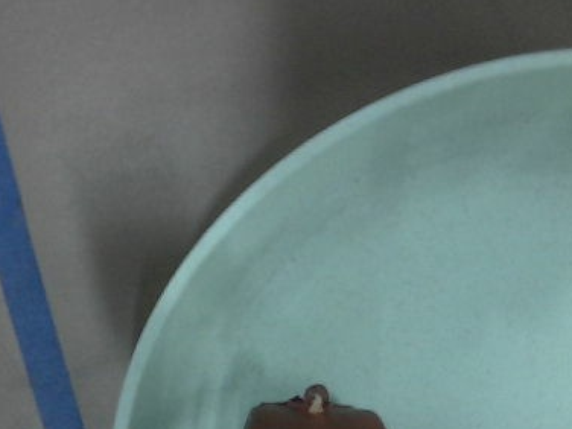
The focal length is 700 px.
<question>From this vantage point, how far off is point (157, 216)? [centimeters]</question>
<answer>16.7</answer>
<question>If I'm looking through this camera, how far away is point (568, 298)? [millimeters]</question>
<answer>175</answer>
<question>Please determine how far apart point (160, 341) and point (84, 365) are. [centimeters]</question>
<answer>3.8</answer>
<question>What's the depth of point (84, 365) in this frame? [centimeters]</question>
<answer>17.6</answer>
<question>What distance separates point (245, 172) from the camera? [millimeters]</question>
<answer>166</answer>
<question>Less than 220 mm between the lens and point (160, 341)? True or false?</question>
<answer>true</answer>
